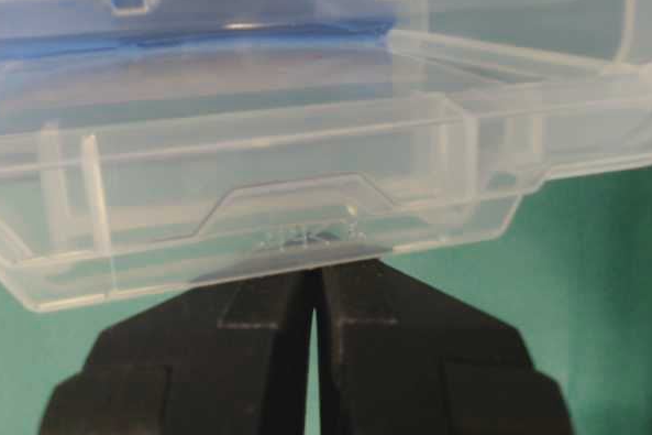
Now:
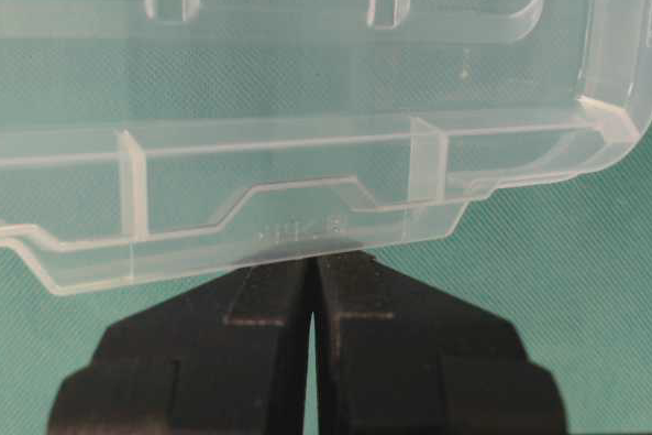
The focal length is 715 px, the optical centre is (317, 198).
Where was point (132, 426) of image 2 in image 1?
on the gripper
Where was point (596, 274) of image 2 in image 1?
out of view
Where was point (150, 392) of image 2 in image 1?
on the gripper
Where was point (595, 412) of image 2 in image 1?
out of view
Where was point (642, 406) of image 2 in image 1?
out of view
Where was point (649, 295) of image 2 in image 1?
out of view
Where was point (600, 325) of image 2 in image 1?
out of view
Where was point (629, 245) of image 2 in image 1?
out of view
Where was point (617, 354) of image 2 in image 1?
out of view
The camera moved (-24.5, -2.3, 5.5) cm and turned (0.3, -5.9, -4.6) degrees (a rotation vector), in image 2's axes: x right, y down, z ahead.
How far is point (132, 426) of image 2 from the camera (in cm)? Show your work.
Match in image 1: it moves with the camera, so can't triangulate
Depth ≈ 7.1 cm
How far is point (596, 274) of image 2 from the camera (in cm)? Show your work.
Match in image 1: out of view, so can't triangulate
Depth ≈ 22.7 cm
